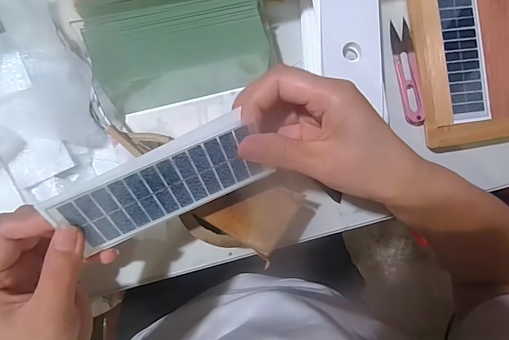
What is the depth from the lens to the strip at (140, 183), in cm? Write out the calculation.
Edges: (46, 220), (247, 127)
Actual span across the line of sight ≈ 14.4 cm
Apparent span = √((247 − 46)² + (220 − 127)²) = 221 px
Focal length ≈ 350 px
Distance = focal length × actual span / apparent span = 350 × 14.4 / 221 = 22.8 cm
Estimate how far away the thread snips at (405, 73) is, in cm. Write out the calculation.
Edges: (402, 19), (421, 126)
Actual span across the line of sight ≈ 10.8 cm
Apparent span = √((421 − 402)² + (126 − 19)²) = 109 px
Distance = focal length × actual span / apparent span = 350 × 10.8 / 109 = 34.7 cm
